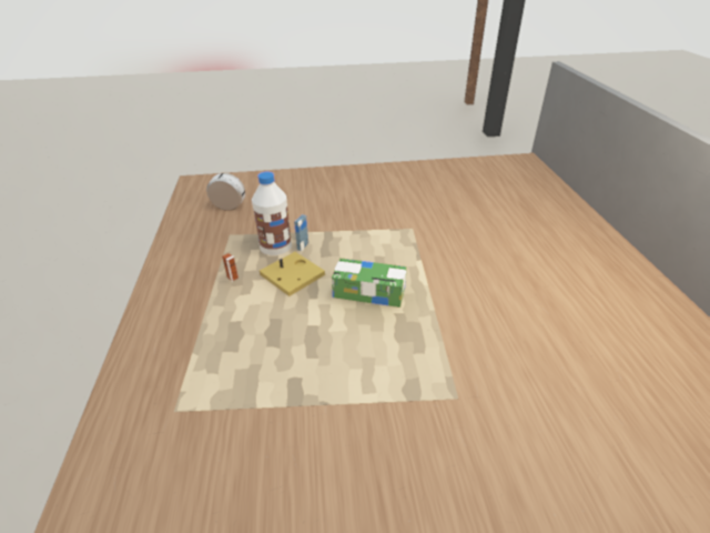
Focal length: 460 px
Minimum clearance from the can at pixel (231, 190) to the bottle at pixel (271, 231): 14.1 centimetres
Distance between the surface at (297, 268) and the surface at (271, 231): 9.4 centimetres
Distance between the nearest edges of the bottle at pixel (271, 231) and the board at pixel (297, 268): 2.4 centimetres
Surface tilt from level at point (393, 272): 0°
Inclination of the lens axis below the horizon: 37°
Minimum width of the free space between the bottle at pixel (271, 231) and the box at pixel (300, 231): 1.6 centimetres
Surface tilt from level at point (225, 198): 90°
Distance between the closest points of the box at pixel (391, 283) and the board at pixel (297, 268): 3.2 centimetres
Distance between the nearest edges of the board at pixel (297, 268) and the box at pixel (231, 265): 4.1 centimetres
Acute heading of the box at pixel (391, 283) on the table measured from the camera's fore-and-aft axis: 76°
